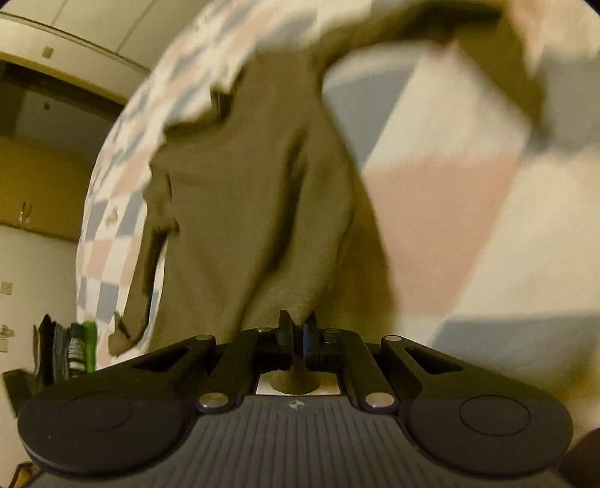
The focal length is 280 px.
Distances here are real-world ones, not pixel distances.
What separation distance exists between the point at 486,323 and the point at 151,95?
1086 mm

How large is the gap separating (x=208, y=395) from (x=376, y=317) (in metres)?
0.169

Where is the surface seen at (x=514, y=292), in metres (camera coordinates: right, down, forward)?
(0.142, 0.025, 0.145)

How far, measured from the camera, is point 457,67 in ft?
0.644

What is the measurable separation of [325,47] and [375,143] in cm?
16.5

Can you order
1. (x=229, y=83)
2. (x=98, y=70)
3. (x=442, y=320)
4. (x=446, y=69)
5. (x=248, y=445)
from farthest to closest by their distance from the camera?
(x=98, y=70) → (x=229, y=83) → (x=446, y=69) → (x=442, y=320) → (x=248, y=445)

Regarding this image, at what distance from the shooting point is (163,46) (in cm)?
141.1

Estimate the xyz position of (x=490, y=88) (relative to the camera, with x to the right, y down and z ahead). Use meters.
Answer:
(0.173, -0.151, 0.176)

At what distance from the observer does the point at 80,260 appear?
0.866 m

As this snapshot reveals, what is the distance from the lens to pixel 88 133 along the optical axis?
249.9 centimetres

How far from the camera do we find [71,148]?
248.1cm

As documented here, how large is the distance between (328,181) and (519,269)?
16.8 cm

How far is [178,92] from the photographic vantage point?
1.982 feet

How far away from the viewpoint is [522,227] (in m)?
0.151

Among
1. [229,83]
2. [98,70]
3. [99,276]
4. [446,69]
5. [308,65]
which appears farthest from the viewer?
[98,70]

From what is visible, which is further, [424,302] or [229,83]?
[229,83]

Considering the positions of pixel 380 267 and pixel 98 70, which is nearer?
pixel 380 267

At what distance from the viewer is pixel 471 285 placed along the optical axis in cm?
16.1

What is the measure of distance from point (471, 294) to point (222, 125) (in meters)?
0.371

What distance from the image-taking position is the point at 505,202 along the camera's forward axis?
0.163 meters

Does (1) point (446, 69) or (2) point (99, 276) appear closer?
(1) point (446, 69)

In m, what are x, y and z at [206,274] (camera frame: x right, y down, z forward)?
(-0.108, 0.022, 0.312)

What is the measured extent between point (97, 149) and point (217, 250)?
3.737 m
